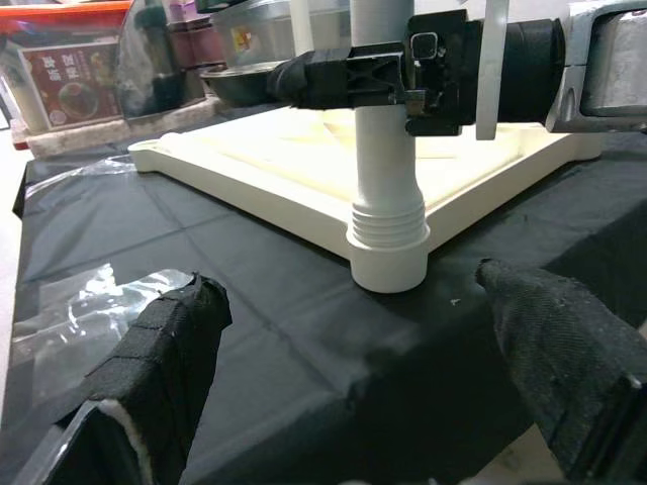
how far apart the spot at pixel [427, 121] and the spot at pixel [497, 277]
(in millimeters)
114
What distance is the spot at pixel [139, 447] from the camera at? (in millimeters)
63
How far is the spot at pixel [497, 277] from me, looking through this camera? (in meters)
0.099
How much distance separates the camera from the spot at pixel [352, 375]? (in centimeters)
23.0
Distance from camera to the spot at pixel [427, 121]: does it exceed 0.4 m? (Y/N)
N
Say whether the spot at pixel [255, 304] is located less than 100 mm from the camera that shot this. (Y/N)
N
